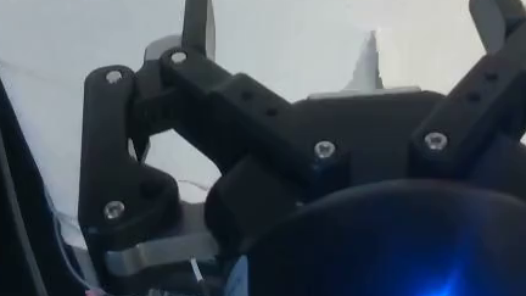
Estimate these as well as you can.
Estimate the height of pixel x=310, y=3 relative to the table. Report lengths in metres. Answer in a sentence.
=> Its height is 0.000 m.
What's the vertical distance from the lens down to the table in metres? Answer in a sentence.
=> It's 0.512 m up.
